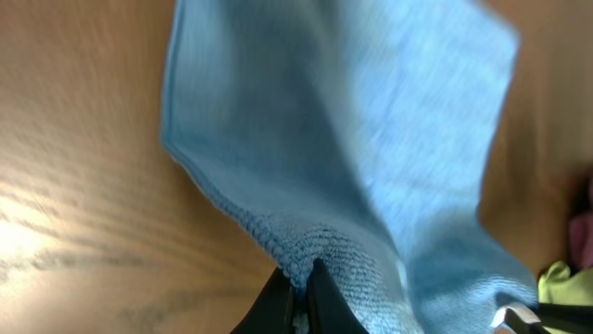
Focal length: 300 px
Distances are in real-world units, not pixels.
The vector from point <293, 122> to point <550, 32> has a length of 33 cm.
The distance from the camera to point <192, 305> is 18 cm.
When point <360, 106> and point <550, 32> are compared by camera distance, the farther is point <550, 32>.
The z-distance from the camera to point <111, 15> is 14 cm.
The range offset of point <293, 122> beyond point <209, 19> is 3 cm.
